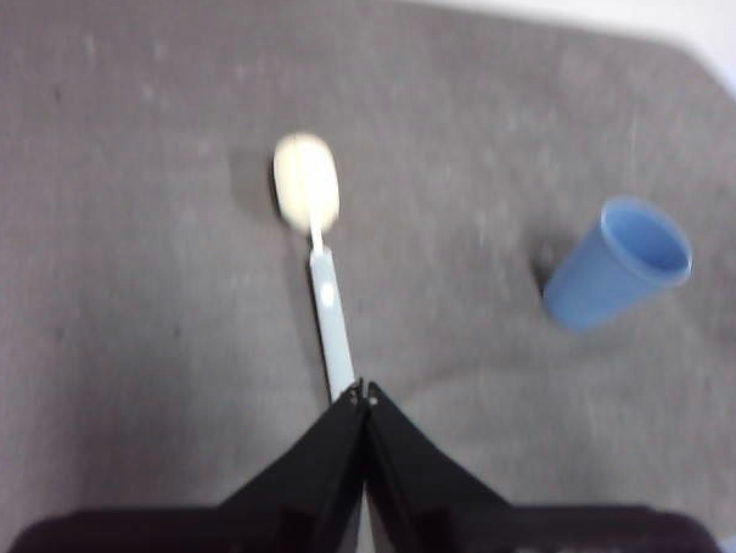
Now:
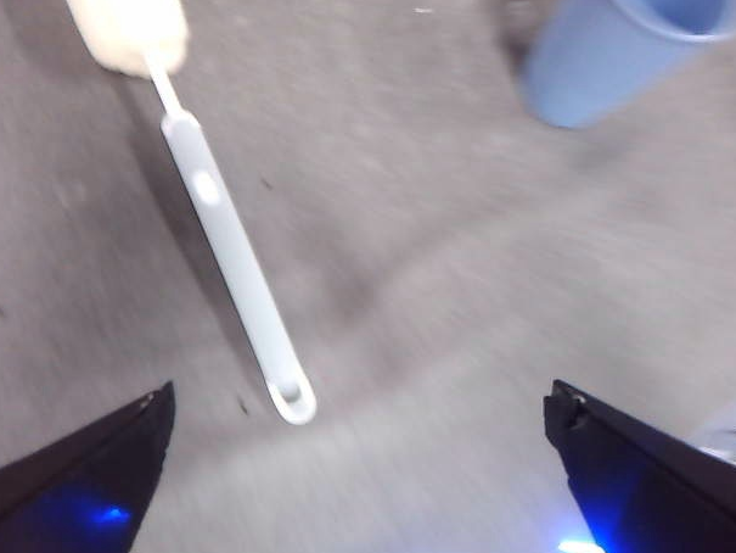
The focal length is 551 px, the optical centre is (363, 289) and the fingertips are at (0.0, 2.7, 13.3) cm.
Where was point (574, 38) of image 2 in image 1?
[581, 268]
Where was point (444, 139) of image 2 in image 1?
[485, 312]
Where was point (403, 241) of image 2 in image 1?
[445, 366]
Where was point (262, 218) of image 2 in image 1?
[355, 325]
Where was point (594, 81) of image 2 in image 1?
[592, 297]
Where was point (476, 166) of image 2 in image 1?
[503, 334]
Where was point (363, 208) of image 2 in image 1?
[421, 338]
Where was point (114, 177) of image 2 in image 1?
[269, 278]
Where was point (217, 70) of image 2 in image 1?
[346, 238]
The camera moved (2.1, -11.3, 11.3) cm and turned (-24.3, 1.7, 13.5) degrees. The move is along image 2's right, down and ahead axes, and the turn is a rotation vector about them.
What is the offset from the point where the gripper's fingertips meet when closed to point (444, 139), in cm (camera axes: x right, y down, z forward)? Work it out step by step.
Match in image 1: (485, 312)
Lens distortion: small
With the camera's turn undone = (485, 312) rotated by (24.3, -1.7, -13.5) degrees = (451, 39)
Disparity in y = 39 - 139 = -100 px
Pixels from centre = 39 - 289 = -250 px
Depth = (focal length * move down - pixels from centre * move ahead) / disparity = (551 * (-11.3) - (-250) * 11.3) / (-100) = (-6226.3 - (-2825)) / (-100) = -3401.3 / (-100) = 34.0 cm
Right of the camera = (x - centre x) * depth / focal length = (444 - 363) * 34.0 / 551 = 5.0 cm
Down from the camera = (y - centre y) * depth / focal length = (139 - 289) * 34.0 / 551 = -9.3 cm
From the fingertips = (right, down, depth) - fingertips = (5.0, -9.3, 34.0) - (0.0, 2.7, 13.3) = (5.0, -12.0, 20.7) cm
Between the fingers? no
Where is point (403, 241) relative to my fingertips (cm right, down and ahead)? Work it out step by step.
Match in image 1: (445, 366)
Lens distortion: small
With the camera's turn undone = (445, 366) rotated by (24.3, -1.7, -13.5) degrees = (419, 109)
Disparity in y = 109 - 241 = -132 px
Pixels from centre = 109 - 289 = -180 px
Depth = (focal length * move down - pixels from centre * move ahead) / disparity = (551 * (-11.3) - (-180) * 11.3) / (-132) = (-6226.3 - (-2034)) / (-132) = -4192.3 / (-132) = 31.8 cm
Right of the camera = (x - centre x) * depth / focal length = (403 - 363) * 31.8 / 551 = 2.3 cm
Down from the camera = (y - centre y) * depth / focal length = (241 - 289) * 31.8 / 551 = -2.8 cm
From the fingertips = (right, down, depth) - fingertips = (2.3, -2.8, 31.8) - (0.0, 2.7, 13.3) = (2.3, -5.5, 18.5) cm
Between the fingers? no
